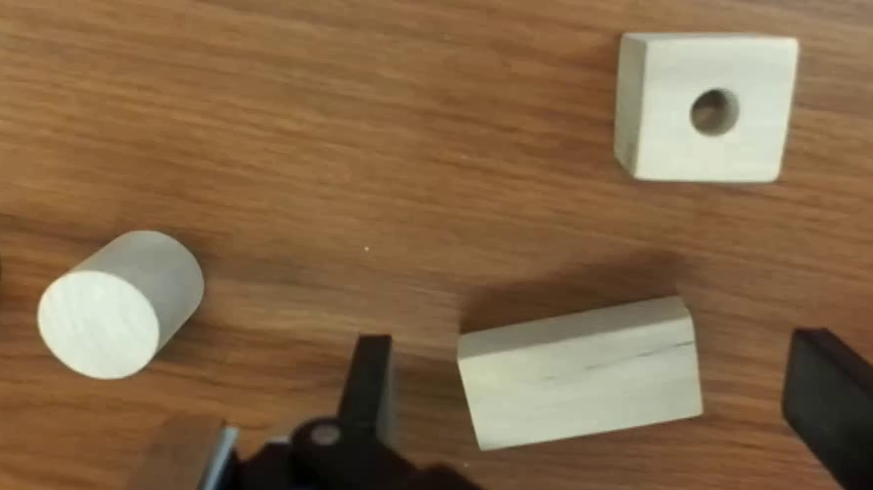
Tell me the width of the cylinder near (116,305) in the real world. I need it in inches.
1.1 inches
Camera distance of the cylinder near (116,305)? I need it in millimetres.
173 millimetres
